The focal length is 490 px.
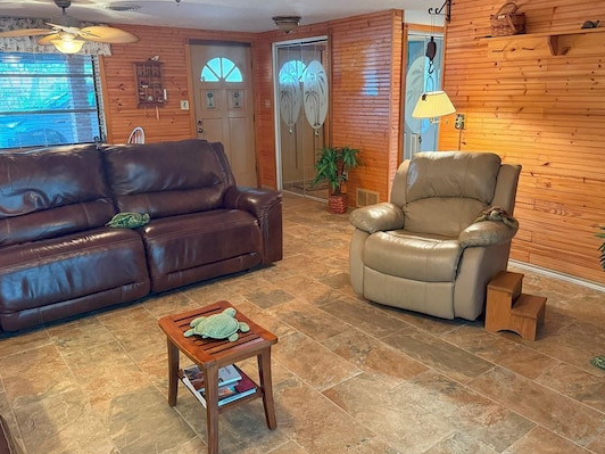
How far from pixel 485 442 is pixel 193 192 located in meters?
2.93

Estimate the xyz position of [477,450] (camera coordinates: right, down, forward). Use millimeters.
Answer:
(718, 914, 2017)

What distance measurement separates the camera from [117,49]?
19.5 ft

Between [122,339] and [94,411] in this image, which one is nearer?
[94,411]

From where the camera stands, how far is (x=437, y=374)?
2.55 metres

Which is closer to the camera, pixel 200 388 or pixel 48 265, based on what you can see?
pixel 200 388

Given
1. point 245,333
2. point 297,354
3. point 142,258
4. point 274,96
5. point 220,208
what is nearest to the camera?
point 245,333

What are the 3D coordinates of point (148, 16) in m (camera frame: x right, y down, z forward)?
(-1.66, -2.28, 5.32)

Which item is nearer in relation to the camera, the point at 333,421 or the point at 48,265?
the point at 333,421

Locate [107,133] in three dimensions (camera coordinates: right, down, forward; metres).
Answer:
(-2.38, -1.14, 6.07)

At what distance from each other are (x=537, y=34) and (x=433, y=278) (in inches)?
77.5

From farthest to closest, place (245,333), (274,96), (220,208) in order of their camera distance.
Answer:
(274,96) > (220,208) > (245,333)

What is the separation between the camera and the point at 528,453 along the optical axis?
6.50ft

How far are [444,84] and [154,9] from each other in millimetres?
2935

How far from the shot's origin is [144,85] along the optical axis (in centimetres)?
616

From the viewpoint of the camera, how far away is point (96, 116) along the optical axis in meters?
6.07

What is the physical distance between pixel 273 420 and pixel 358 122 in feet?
13.4

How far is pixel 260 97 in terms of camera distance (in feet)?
23.3

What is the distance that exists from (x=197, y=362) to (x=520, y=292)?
2162mm

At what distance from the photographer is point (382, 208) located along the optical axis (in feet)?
11.6

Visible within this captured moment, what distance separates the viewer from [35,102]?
5.71 m

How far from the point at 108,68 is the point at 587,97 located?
16.8 feet

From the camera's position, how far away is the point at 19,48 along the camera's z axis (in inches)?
211
